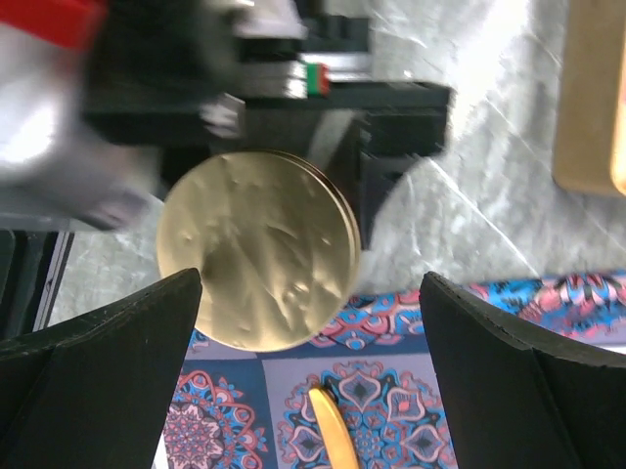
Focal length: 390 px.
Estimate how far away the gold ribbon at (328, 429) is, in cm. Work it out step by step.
Physical span ≈ 1.7 cm
Endpoints: (319, 432), (345, 424)
Apparent span = √((345 − 319)² + (432 − 424)²) = 27 px
Distance from the camera = focal length × physical span / apparent span = 390 × 1.7 / 27 = 24.6 cm
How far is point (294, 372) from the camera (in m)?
0.23
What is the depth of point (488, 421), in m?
0.09
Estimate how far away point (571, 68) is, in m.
0.18
